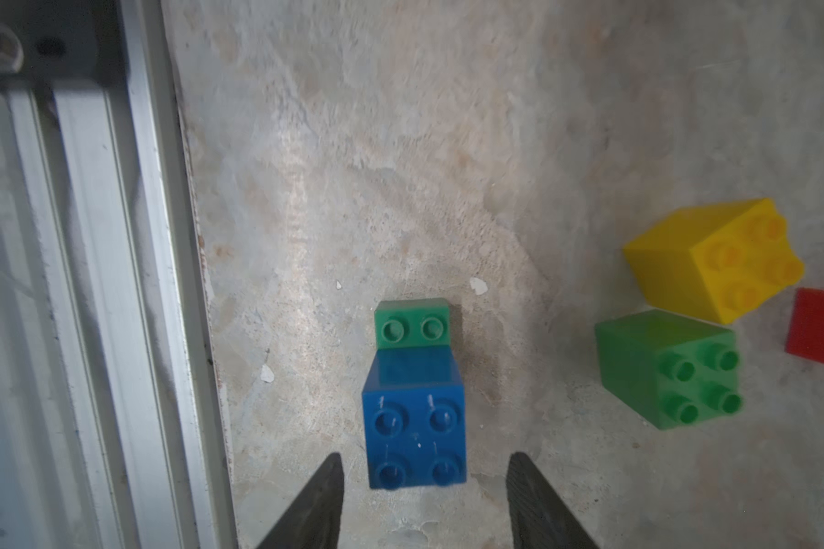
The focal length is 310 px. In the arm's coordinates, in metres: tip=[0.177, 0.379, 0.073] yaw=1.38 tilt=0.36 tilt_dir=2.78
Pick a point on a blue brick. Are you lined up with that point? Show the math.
Blue brick: pixel (415, 428)
Where the gripper would land: (430, 462)
Offset right in the image ≈ -0.005 m
Offset up in the image ≈ 0.010 m
Image right, in the arm's axes = (cos(yaw), sin(yaw)) = (cos(1.38), sin(1.38)) = (0.190, 0.982)
Image up, in the arm's axes = (-sin(yaw), cos(yaw)) = (-0.982, 0.190)
Move = offset right × image right + offset up × image up = -0.005 × (0.190, 0.982) + 0.010 × (-0.982, 0.190) = (-0.011, -0.003) m
Target = tip + move = (0.177, 0.379) + (-0.011, -0.003) = (0.166, 0.376) m
Length of the move = √((-0.011)² + (-0.003)²) = 0.011 m
Lined up (within 0.02 m)? 0.011 < 0.02, so yes
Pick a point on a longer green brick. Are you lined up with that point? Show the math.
Longer green brick: pixel (413, 323)
Where the gripper would land: (430, 462)
Offset right in the image ≈ -0.005 m
Offset up in the image ≈ 0.033 m
Image right, in the arm's axes = (cos(yaw), sin(yaw)) = (cos(1.38), sin(1.38)) = (0.190, 0.982)
Image up, in the arm's axes = (-sin(yaw), cos(yaw)) = (-0.982, 0.190)
Move = offset right × image right + offset up × image up = -0.005 × (0.190, 0.982) + 0.033 × (-0.982, 0.190) = (-0.033, 0.001) m
Target = tip + move = (0.177, 0.379) + (-0.033, 0.001) = (0.144, 0.380) m
Length of the move = √((-0.033)² + 0.001²) = 0.033 m
Lined up (within 0.02 m)? 0.033 ≥ 0.02, so no
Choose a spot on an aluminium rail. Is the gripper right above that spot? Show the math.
Aluminium rail: pixel (143, 284)
Where the gripper would land: (430, 462)
Offset right in the image ≈ -0.130 m
Offset up in the image ≈ 0.045 m
Image right, in the arm's axes = (cos(yaw), sin(yaw)) = (cos(1.38), sin(1.38)) = (0.190, 0.982)
Image up, in the arm's axes = (-sin(yaw), cos(yaw)) = (-0.982, 0.190)
Move = offset right × image right + offset up × image up = -0.130 × (0.190, 0.982) + 0.045 × (-0.982, 0.190) = (-0.069, -0.119) m
Target = tip + move = (0.177, 0.379) + (-0.069, -0.119) = (0.108, 0.260) m
Length of the move = √((-0.069)² + (-0.119)²) = 0.138 m
Lined up (within 0.02 m)? 0.138 ≥ 0.02, so no
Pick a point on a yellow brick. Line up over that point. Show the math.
Yellow brick: pixel (712, 257)
Where the gripper would land: (430, 462)
Offset right in the image ≈ 0.100 m
Offset up in the image ≈ 0.060 m
Image right, in the arm's axes = (cos(yaw), sin(yaw)) = (cos(1.38), sin(1.38)) = (0.190, 0.982)
Image up, in the arm's axes = (-sin(yaw), cos(yaw)) = (-0.982, 0.190)
Move = offset right × image right + offset up × image up = 0.100 × (0.190, 0.982) + 0.060 × (-0.982, 0.190) = (-0.040, 0.110) m
Target = tip + move = (0.177, 0.379) + (-0.040, 0.110) = (0.137, 0.489) m
Length of the move = √((-0.040)² + 0.110²) = 0.117 m
Lined up to begin with (within 0.02 m)? 0.117 ≥ 0.02, so no
